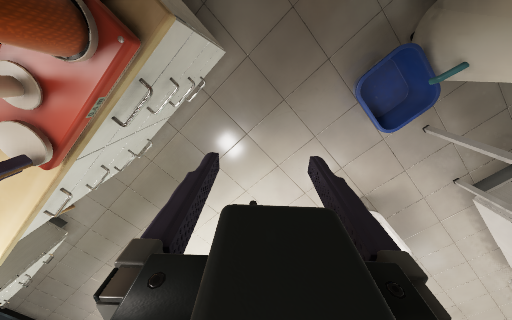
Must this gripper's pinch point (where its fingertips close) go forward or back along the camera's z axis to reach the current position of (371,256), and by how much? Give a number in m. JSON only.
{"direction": "back", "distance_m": 0.094}

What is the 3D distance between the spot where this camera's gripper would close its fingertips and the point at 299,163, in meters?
1.105

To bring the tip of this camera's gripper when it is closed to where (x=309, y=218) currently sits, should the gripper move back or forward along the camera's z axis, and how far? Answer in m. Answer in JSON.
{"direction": "back", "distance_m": 0.123}

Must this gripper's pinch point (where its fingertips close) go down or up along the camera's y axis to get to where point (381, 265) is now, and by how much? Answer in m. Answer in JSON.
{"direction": "down", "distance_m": 0.031}

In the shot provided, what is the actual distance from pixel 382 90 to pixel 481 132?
709 millimetres

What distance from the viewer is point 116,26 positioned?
257 mm

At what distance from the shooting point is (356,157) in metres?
1.211

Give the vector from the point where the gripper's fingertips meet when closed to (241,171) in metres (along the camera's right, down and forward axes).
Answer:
(-0.107, 0.077, 1.101)

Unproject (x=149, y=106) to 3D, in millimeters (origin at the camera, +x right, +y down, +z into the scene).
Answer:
(-361, -181, 625)

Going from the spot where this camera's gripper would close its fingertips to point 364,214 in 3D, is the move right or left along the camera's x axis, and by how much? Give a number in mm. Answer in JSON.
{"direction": "right", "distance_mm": 49}

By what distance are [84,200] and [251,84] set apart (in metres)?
1.514

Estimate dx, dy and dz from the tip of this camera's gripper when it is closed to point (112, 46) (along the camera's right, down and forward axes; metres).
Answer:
(-0.214, -0.166, 0.097)

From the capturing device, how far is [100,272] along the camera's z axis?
1757 millimetres

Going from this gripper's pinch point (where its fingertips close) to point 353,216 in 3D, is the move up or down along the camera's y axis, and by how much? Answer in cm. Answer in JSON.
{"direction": "down", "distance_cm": 2.7}

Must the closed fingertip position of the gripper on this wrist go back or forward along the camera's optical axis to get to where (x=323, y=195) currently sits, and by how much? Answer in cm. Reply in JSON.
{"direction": "back", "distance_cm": 4.2}

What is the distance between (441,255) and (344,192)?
7.424ft

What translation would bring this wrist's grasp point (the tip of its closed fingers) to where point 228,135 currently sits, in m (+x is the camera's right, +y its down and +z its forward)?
(-0.180, -0.157, 0.994)

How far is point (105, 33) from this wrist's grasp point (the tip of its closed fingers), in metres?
0.297

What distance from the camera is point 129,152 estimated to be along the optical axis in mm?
913

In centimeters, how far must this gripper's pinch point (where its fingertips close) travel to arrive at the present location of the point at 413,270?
11.9
